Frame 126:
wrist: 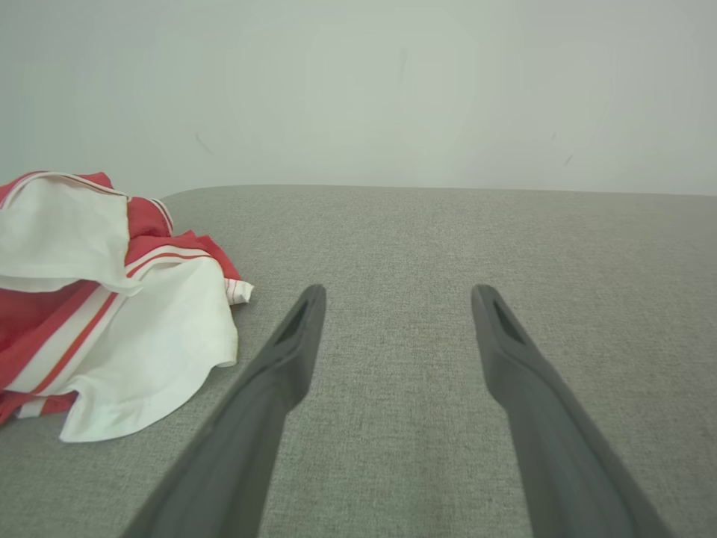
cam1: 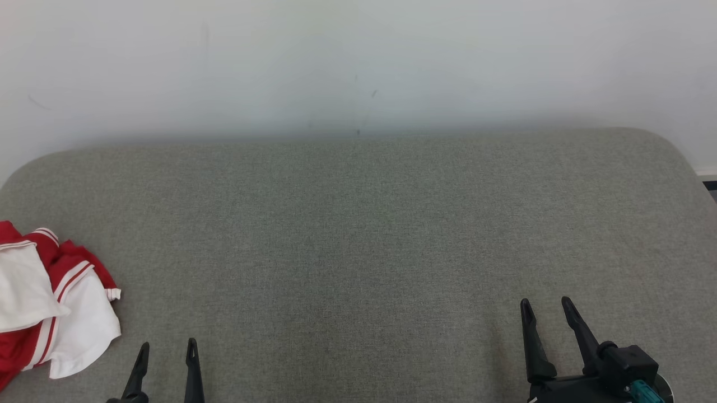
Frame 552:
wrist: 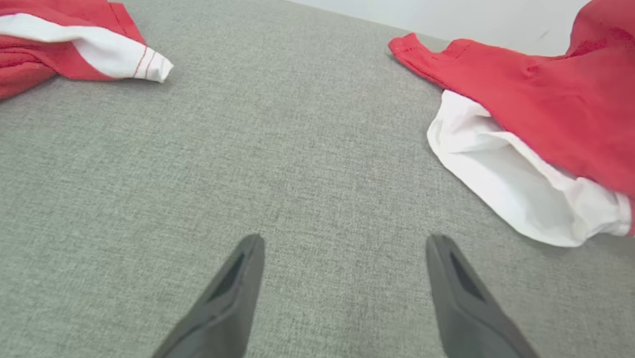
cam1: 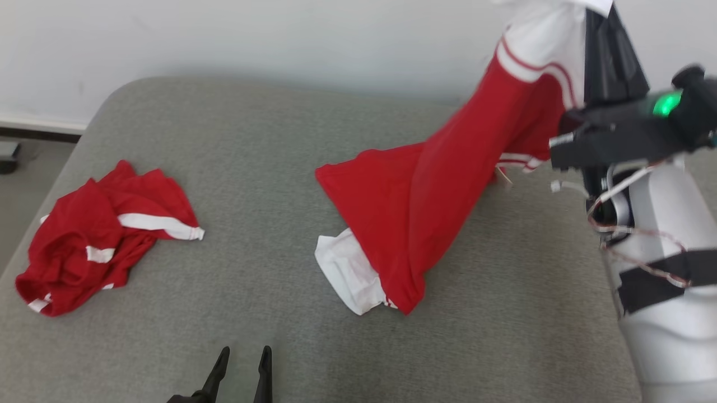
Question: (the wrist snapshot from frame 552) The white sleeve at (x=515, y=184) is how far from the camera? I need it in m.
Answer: 0.219 m

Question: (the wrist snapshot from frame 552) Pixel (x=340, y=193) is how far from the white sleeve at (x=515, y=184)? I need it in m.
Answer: 0.099 m

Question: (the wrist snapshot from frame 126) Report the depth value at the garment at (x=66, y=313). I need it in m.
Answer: 0.200 m

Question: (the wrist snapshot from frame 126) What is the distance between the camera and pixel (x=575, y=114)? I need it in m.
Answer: 0.545 m

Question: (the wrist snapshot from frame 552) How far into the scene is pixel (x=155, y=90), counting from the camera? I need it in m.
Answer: 0.251 m

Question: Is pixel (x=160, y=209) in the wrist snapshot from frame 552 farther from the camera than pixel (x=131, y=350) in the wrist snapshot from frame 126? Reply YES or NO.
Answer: NO

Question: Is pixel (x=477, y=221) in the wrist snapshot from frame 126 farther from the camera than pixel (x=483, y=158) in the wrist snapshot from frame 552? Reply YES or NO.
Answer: YES

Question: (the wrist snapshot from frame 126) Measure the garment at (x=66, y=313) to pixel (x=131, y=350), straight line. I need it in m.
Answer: 0.039 m

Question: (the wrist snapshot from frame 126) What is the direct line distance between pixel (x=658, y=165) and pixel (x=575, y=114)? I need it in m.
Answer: 0.178 m

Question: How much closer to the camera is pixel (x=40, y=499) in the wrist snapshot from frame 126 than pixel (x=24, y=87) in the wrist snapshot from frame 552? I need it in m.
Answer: 0.056 m

